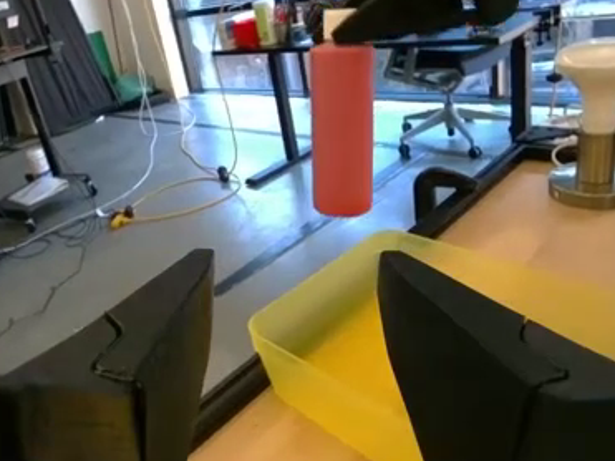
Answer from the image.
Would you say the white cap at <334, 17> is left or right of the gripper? right
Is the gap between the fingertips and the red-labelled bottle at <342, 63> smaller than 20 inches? yes
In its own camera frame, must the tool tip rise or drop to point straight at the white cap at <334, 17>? up
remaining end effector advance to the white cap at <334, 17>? approximately 13 inches
